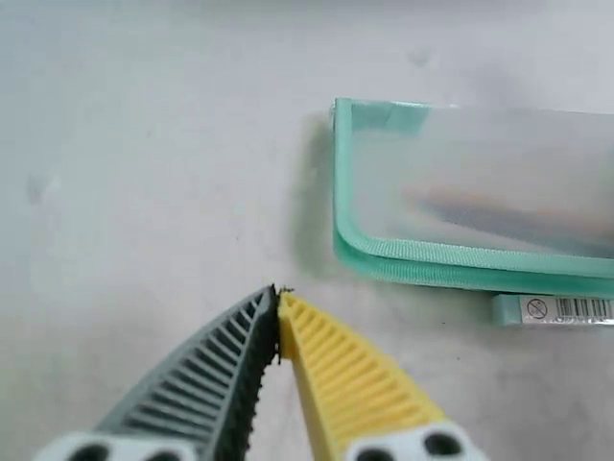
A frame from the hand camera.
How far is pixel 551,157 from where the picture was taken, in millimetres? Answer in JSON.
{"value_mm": 285}
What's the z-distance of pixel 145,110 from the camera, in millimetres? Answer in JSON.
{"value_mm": 309}
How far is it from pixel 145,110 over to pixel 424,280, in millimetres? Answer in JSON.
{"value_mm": 226}
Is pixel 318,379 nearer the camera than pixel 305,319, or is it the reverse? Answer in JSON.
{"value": "pixel 318,379"}
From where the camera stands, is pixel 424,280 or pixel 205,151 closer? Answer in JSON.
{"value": "pixel 424,280"}
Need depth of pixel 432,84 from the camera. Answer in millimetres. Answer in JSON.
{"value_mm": 321}
